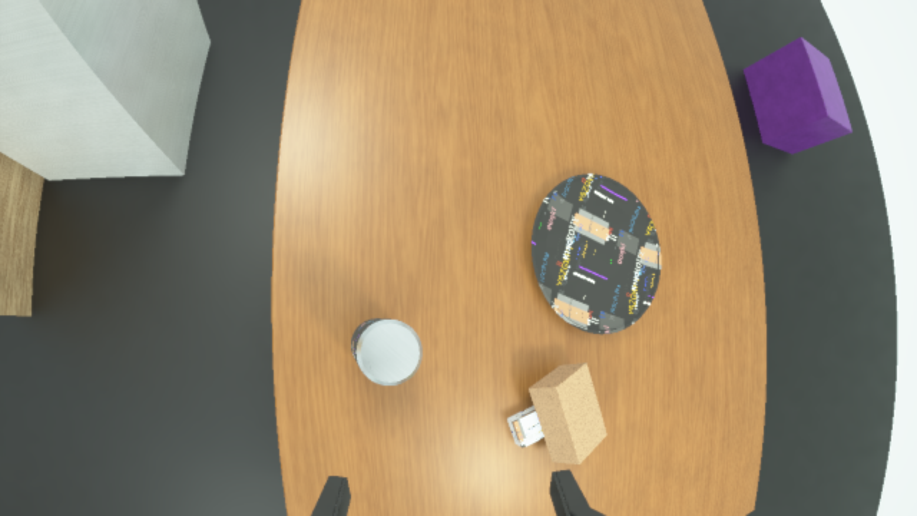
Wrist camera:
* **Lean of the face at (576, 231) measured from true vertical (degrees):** 90°
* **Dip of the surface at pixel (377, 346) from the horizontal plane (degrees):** 0°
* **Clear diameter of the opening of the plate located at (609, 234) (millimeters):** 235mm
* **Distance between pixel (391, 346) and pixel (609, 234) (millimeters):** 400mm
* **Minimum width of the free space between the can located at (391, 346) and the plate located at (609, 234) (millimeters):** 197mm
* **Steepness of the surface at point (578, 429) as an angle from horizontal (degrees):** 23°
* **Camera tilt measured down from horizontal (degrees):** 71°
